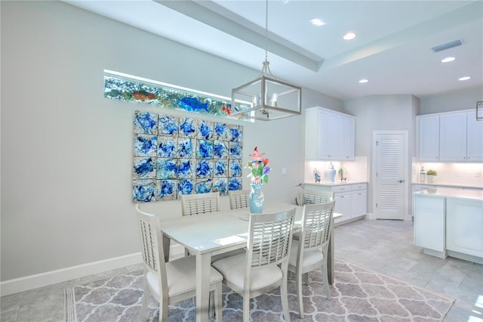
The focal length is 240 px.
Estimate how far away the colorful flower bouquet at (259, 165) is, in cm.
237.9
